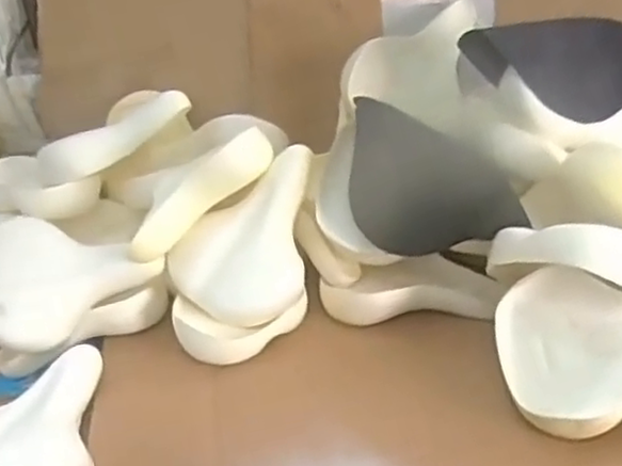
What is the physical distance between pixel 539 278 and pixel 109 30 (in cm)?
85.8

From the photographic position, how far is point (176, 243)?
1.030m

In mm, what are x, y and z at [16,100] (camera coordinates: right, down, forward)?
(-540, -243, 1353)

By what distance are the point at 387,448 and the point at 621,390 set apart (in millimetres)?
253

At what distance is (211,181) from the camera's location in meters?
0.989

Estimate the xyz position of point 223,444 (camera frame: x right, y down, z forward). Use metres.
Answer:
(-0.103, 0.249, 0.878)

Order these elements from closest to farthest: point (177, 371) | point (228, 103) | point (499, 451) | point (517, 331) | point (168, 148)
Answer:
point (499, 451), point (517, 331), point (177, 371), point (168, 148), point (228, 103)

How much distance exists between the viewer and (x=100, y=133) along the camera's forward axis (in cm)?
111.0

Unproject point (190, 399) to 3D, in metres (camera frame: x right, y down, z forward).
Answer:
(-0.153, 0.211, 0.945)

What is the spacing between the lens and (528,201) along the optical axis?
1.078 meters

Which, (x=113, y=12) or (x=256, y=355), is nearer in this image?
(x=256, y=355)

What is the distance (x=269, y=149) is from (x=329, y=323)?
0.250m

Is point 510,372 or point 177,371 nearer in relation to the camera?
point 510,372

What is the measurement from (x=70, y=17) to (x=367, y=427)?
89.8cm

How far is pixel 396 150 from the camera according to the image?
3.112 feet

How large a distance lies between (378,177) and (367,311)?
181 mm

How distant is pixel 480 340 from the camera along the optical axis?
0.942 m

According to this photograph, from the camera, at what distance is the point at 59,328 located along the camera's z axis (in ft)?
3.217

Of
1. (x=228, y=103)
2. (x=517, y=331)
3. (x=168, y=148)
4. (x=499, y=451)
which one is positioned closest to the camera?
(x=499, y=451)

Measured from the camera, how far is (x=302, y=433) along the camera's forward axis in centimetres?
87.9

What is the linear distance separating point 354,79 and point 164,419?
561mm

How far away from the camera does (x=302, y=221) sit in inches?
41.35

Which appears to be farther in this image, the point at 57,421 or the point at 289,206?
the point at 289,206
